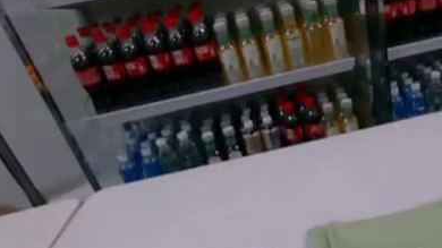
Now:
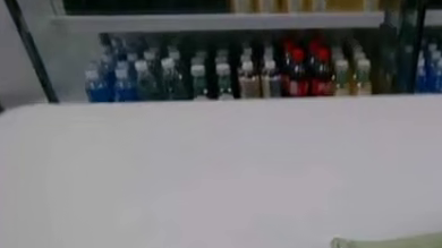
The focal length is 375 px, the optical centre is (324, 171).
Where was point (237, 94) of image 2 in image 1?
[243, 150]
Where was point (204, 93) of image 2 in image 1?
[216, 154]
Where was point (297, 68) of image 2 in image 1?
[290, 117]
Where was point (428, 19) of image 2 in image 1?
[391, 55]
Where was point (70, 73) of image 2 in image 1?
[105, 159]
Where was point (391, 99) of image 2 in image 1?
[352, 133]
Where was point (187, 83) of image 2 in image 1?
[200, 148]
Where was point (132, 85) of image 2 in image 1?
[155, 159]
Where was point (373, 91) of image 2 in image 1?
[359, 124]
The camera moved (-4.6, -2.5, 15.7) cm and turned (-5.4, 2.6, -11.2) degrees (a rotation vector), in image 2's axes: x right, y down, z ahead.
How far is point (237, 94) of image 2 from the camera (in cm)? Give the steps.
Match in image 1: (243, 150)
Lens distortion: small
Without the rotation = (243, 150) rotated by (5.4, -2.6, 11.2) degrees = (233, 97)
Disparity in x = 233 - 237 = -4 px, too small to triangulate
Depth ~ 120.4 cm
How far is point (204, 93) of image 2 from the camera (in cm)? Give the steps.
Match in image 1: (216, 154)
Lens distortion: small
Without the rotation = (216, 154) rotated by (5.4, -2.6, 11.2) degrees = (205, 95)
Disparity in y = 95 - 93 = 2 px, too small to triangulate
Depth ~ 114.9 cm
